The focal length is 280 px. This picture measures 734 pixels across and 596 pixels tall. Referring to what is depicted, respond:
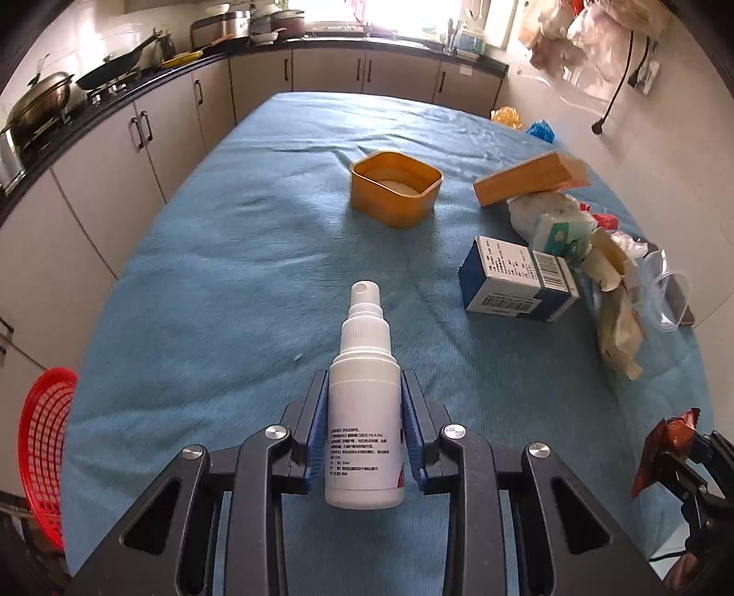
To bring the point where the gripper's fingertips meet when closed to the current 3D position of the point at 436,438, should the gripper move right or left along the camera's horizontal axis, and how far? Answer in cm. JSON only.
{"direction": "right", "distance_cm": 2.1}

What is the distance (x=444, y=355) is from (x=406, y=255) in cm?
7.4

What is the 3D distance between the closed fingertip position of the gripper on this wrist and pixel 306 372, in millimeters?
30

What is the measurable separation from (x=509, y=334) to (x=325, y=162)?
224 millimetres

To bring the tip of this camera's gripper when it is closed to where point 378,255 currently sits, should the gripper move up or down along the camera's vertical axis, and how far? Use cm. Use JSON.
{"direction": "up", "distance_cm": 6.8}

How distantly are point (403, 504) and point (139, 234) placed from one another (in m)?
1.097

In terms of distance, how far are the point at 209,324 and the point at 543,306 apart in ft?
0.671

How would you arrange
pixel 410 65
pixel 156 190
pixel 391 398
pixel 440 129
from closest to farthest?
pixel 391 398
pixel 440 129
pixel 156 190
pixel 410 65

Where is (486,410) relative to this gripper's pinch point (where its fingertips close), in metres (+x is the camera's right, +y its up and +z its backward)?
(0.066, -0.022, -0.004)

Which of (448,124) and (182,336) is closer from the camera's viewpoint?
(182,336)

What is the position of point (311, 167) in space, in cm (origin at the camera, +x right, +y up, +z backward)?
(-5.1, 13.2, -24.4)

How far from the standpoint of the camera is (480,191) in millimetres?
232

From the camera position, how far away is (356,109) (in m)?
0.361

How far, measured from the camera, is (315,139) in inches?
11.08

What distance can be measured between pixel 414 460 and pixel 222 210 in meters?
0.217

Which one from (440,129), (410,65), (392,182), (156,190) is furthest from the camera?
(410,65)

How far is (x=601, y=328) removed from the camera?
161 mm

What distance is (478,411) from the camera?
0.134m

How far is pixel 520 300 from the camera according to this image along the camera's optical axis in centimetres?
15.4

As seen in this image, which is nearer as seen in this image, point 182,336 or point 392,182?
point 182,336

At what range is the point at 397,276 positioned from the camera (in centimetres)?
17.8

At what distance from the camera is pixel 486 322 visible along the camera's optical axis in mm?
166

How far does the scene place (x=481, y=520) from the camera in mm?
44

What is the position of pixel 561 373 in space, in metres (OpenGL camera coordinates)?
(0.129, -0.045, -0.150)

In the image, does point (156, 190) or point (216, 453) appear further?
point (156, 190)

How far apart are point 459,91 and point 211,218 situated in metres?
1.471

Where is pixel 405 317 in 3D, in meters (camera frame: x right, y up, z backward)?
(0.023, -0.007, -0.161)
